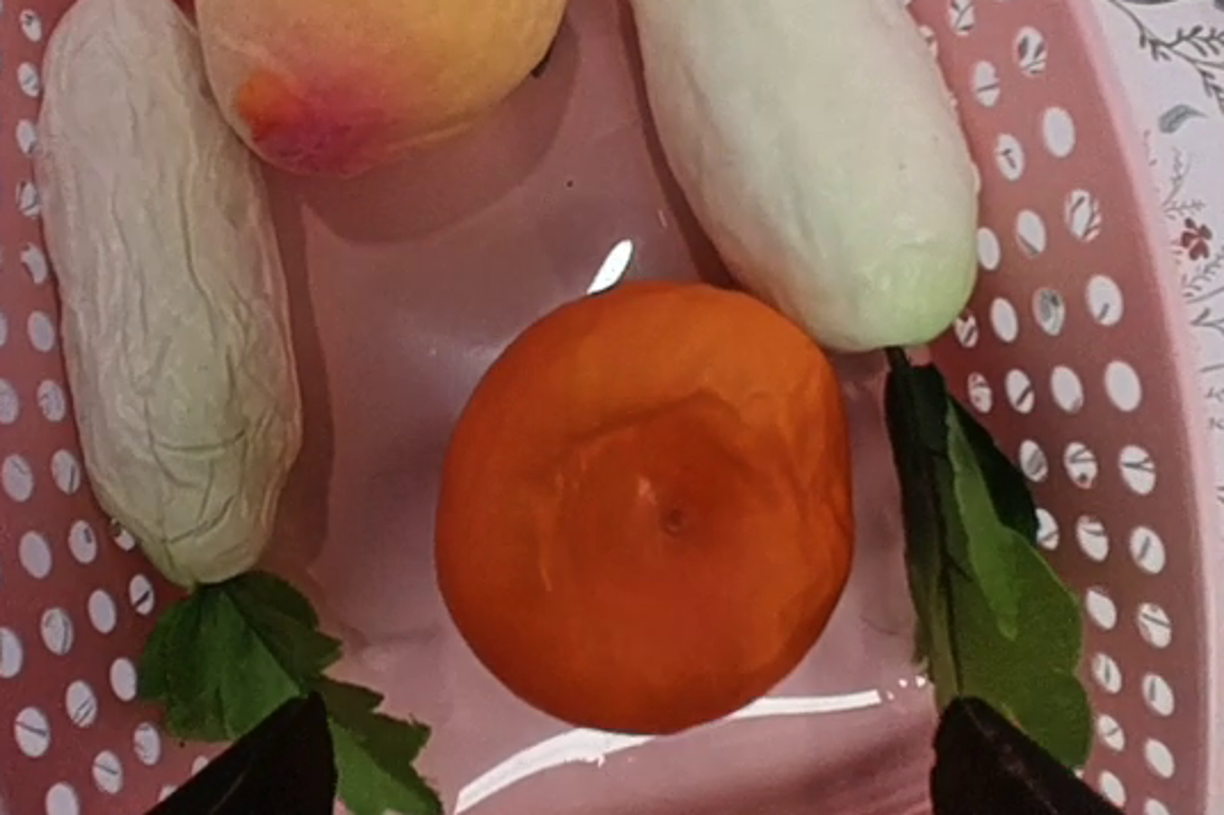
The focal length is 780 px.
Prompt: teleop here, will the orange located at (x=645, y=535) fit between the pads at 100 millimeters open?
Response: yes

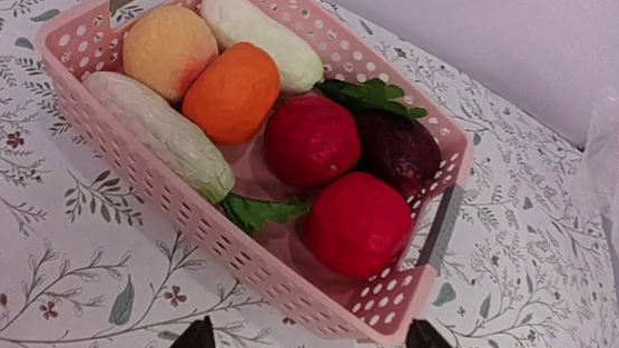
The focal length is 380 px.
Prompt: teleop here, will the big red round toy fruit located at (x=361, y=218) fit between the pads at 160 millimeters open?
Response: yes

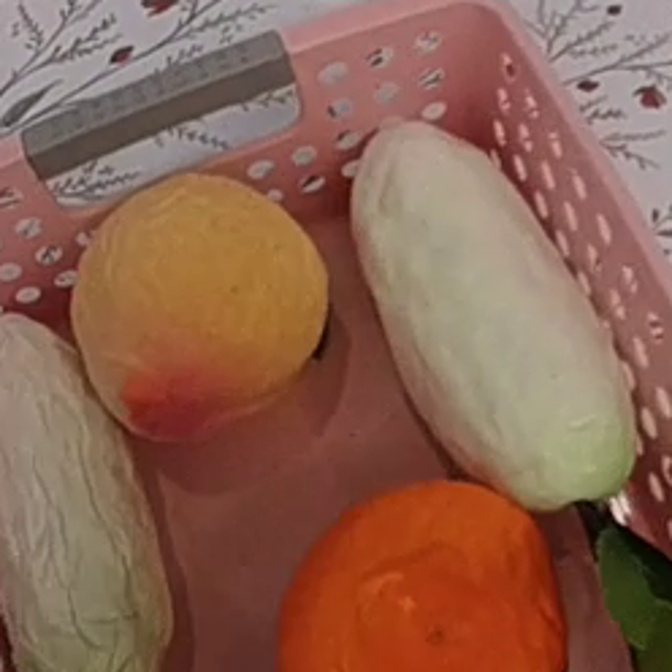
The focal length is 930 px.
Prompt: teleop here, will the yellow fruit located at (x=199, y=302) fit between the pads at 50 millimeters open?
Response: no

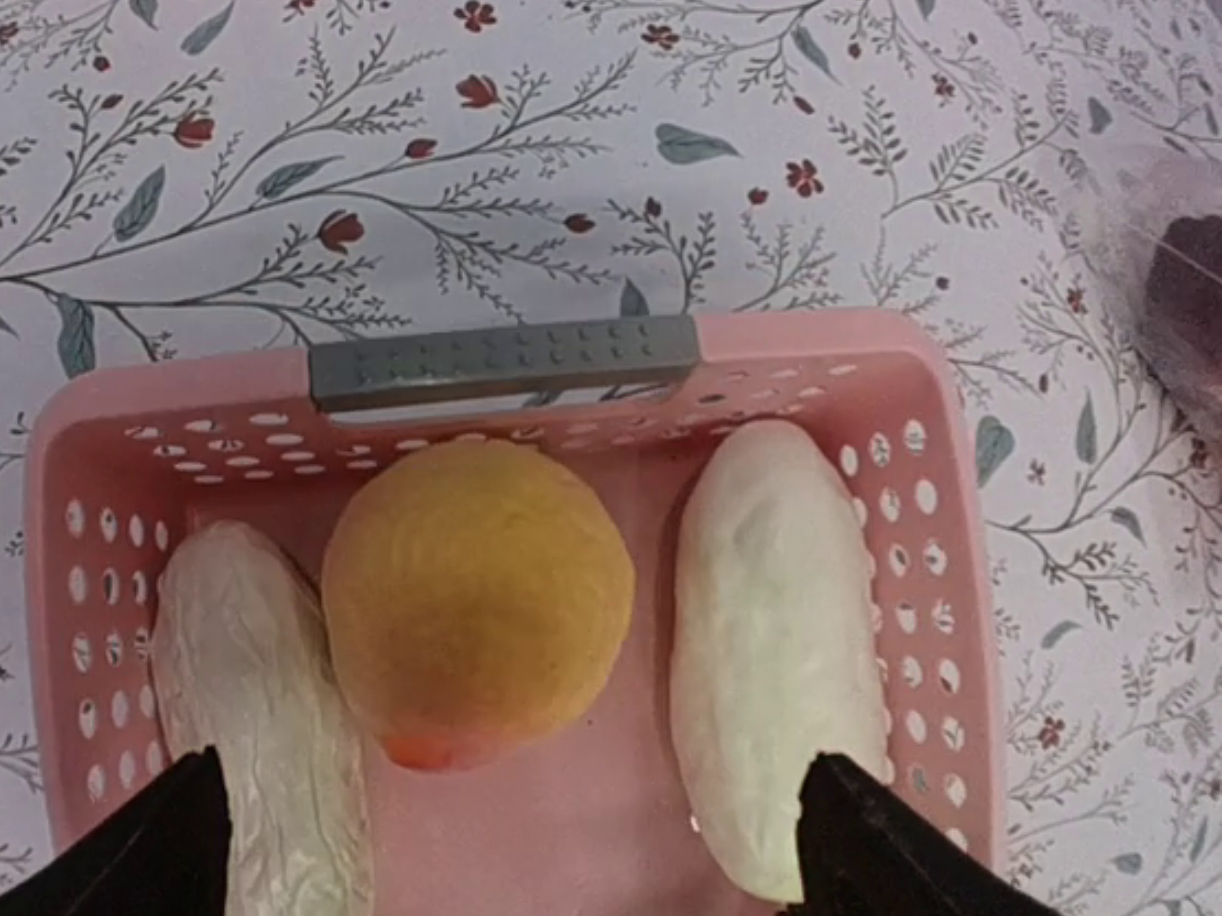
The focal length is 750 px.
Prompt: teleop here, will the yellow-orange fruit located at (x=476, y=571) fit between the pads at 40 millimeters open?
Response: no

